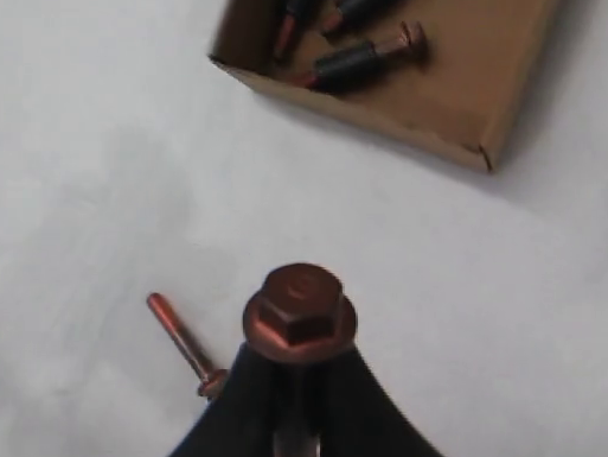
1. Judging by depth only, is the point at (153, 65) nearer to the viewer than the copper-coloured hex-head bolt near (299, 311)? Write 1 for yes and 0 for no.
0
2. What's the camera depth reading for the point at (264, 354)? A rough figure will do.
10 centimetres
3. please estimate depth for the point at (128, 30)
A rough figure will do.
37 centimetres
4. Distance of the point at (452, 310) from the lens? A rough figure will do.
30 centimetres
5. is the point at (573, 455) nearer to camera compared to the point at (139, 236)
Write 1 for yes and 0 for no.
1
6. I want to know how far the point at (247, 355) is from the camera. A rough figure will do.
10 centimetres
